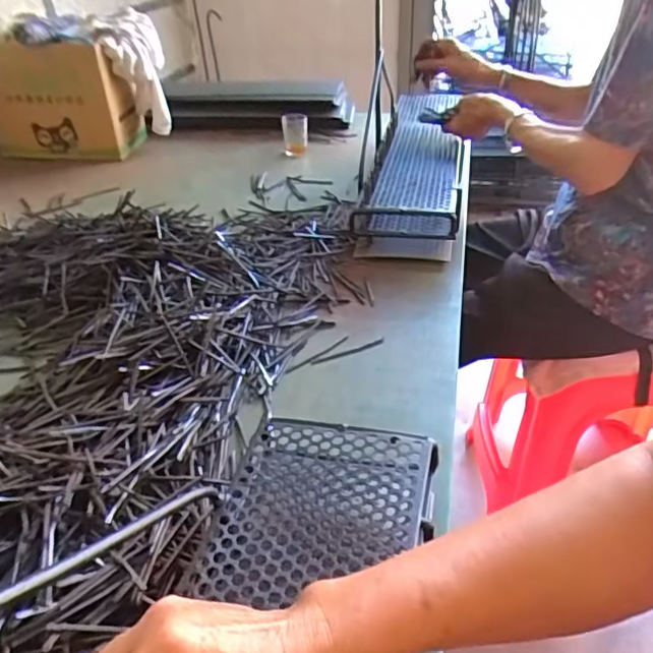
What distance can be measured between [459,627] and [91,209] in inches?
42.26

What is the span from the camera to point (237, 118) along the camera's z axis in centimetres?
148.4

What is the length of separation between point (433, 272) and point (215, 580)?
59.0 centimetres

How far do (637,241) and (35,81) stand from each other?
1.25 meters

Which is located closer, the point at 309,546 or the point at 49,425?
the point at 309,546

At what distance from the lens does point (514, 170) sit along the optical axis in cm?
237.6

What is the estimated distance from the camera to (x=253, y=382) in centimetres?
65.5

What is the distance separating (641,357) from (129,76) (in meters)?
1.16

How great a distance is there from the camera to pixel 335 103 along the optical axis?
1428mm

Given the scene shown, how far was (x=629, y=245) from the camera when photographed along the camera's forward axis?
812 mm

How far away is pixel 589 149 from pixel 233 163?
75.0cm

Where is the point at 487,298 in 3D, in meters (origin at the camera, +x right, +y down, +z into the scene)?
(0.242, -0.042, 0.881)

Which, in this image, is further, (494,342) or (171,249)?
(494,342)

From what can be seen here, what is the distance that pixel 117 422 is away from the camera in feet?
1.77

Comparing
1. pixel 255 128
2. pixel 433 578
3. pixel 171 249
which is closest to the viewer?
pixel 433 578

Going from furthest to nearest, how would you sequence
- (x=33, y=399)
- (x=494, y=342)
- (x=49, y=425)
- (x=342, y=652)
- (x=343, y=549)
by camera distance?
(x=494, y=342), (x=33, y=399), (x=49, y=425), (x=343, y=549), (x=342, y=652)

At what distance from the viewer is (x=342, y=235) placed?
0.94 metres

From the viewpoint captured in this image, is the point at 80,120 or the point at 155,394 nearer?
the point at 155,394

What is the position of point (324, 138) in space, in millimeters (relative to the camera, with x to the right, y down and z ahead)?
(-4, -442, 1379)

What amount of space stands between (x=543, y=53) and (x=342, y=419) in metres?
2.24

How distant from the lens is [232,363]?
0.66m

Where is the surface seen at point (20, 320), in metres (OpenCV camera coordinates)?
(-0.404, -0.007, 0.774)

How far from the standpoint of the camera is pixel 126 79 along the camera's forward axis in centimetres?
129.5
